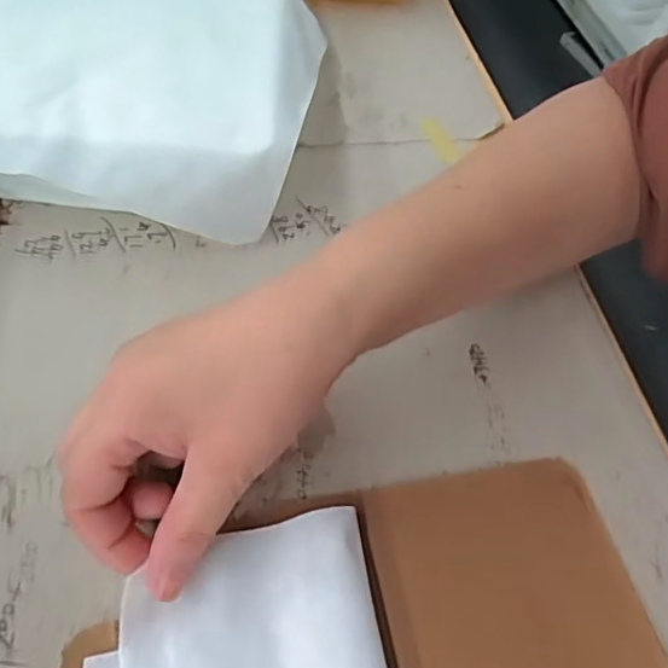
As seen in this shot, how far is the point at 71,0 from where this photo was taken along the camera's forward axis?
407 mm

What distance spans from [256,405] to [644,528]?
0.18 meters

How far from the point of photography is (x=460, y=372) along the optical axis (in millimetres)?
340

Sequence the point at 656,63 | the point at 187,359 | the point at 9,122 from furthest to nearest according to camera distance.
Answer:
the point at 9,122
the point at 656,63
the point at 187,359

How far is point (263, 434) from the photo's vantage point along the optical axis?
24.1 cm

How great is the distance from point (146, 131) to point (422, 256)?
18.1cm

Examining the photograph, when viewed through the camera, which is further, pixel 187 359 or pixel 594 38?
pixel 594 38

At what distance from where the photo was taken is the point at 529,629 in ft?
0.90

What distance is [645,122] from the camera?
0.30m

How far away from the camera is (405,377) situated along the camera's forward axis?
1.096 ft

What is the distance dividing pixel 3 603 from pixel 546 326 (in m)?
0.27

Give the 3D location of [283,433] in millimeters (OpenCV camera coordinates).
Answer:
(-17, 33, 243)

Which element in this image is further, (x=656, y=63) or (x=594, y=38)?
(x=594, y=38)

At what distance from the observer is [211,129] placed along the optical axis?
35.8 cm

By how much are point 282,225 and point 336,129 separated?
9.3 centimetres

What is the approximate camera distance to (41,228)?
1.221 ft

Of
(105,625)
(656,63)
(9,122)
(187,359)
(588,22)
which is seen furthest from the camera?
(588,22)

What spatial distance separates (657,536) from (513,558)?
0.217 feet

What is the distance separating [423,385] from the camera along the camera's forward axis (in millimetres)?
333

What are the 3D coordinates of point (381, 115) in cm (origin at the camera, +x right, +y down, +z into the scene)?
(3.2, -14.9, 44.3)

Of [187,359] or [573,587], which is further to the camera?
[573,587]

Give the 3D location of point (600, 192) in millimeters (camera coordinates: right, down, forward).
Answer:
(125, -67, 304)

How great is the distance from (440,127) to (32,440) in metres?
0.31
